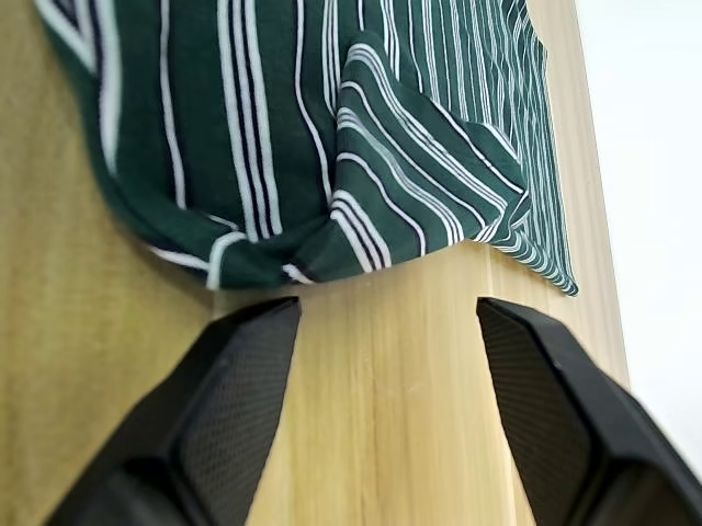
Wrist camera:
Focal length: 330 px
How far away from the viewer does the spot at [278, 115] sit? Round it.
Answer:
Maybe 11 cm.
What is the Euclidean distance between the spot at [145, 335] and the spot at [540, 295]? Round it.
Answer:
Roughly 31 cm in a straight line.
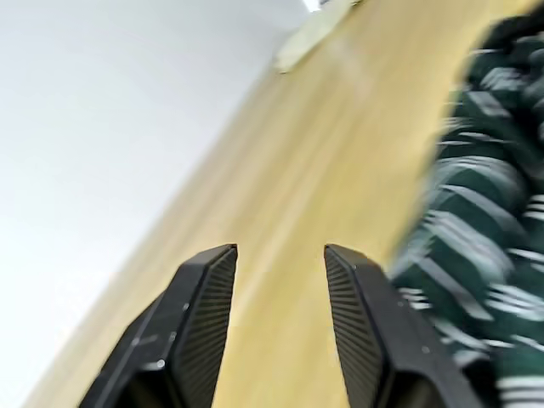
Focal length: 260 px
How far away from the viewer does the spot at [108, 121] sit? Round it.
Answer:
Maybe 51 cm.
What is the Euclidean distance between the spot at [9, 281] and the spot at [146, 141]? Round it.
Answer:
Roughly 35 cm in a straight line.
